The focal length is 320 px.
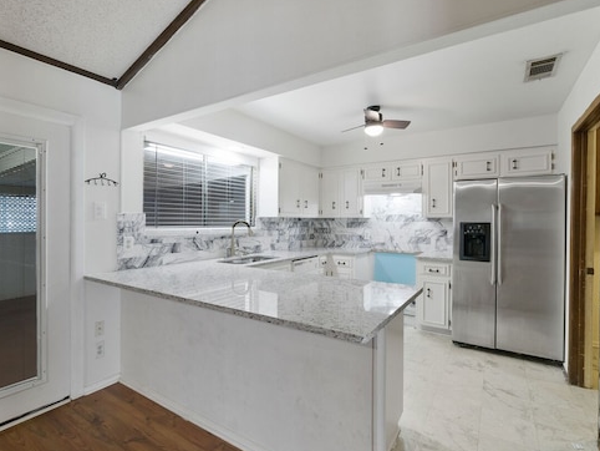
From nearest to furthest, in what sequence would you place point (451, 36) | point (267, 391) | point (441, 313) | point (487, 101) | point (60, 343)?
point (451, 36) → point (267, 391) → point (60, 343) → point (487, 101) → point (441, 313)

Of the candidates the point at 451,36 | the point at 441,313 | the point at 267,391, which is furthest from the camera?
the point at 441,313

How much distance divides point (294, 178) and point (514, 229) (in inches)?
105

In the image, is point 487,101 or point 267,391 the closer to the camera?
point 267,391

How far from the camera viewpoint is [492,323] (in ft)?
10.9

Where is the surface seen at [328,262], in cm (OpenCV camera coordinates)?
(39, 52, 454)

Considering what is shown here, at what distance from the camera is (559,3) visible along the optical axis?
1.11m

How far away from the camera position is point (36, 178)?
84.2 inches

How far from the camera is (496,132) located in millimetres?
3796

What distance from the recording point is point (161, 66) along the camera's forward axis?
2.37 m

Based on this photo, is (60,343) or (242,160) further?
(242,160)

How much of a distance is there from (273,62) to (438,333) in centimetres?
353

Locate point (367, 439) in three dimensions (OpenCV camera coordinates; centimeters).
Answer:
(30, 96, 146)

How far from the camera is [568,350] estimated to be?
2.80m

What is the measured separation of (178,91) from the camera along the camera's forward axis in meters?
2.25

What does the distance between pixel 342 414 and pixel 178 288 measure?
1171mm

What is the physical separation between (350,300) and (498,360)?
8.00 ft

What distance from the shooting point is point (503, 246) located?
3.26 meters

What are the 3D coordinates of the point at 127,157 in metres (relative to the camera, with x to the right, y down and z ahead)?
(-1.47, -0.58, 2.64)

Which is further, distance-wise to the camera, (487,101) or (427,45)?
(487,101)

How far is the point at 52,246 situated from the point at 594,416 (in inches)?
156

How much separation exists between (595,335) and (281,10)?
3431 mm

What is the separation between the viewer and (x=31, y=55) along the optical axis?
2051 millimetres
